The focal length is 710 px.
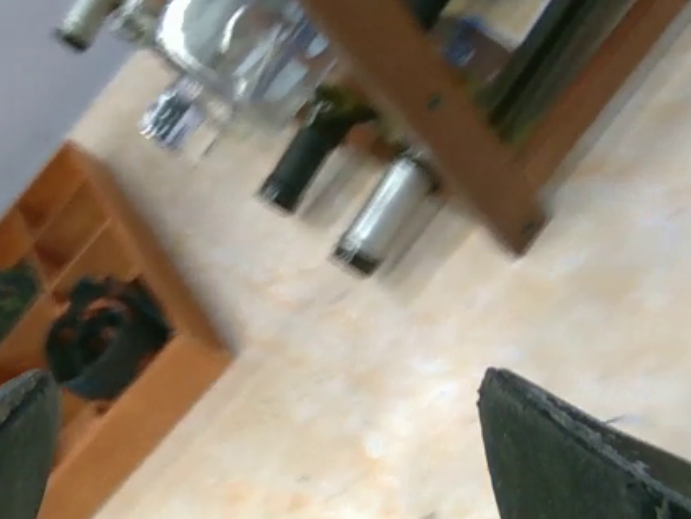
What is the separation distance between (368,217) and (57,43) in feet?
1.854

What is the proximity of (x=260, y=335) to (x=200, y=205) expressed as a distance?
0.528ft

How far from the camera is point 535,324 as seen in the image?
0.370 metres

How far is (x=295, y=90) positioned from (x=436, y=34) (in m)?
0.110

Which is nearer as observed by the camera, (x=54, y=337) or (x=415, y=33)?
(x=415, y=33)

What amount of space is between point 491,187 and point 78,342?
306mm

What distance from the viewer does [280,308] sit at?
1.569 feet

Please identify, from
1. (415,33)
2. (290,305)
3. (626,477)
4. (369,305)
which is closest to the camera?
(626,477)

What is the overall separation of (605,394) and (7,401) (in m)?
0.284

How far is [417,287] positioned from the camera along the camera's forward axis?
0.423 metres

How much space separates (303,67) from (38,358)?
39.4cm

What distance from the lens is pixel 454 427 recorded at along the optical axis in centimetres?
36.7

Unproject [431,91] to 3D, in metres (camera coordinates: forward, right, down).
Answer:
(0.307, 0.036, -0.071)

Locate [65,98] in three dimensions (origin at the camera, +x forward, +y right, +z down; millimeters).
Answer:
(832, -339, -195)

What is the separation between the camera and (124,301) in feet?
1.521

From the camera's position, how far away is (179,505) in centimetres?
44.5

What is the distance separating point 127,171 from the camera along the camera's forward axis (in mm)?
686

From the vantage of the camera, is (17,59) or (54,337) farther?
(17,59)

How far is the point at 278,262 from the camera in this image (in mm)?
500

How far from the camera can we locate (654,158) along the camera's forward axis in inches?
14.89

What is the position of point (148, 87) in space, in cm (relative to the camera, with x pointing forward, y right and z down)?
(74.5, -21.2, -18.4)

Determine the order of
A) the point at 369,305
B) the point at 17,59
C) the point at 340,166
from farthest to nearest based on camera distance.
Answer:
the point at 17,59, the point at 340,166, the point at 369,305

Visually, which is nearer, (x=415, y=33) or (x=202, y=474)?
(x=415, y=33)
